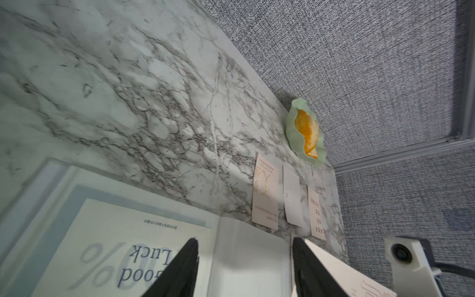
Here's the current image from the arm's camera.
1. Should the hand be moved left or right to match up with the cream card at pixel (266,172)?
Right, judging by the image.
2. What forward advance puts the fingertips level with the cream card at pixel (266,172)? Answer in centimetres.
Approx. 26.8 centimetres.
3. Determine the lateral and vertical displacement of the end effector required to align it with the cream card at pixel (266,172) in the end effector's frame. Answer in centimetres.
It's 5.6 centimetres to the right and 13.2 centimetres down in the gripper's frame.
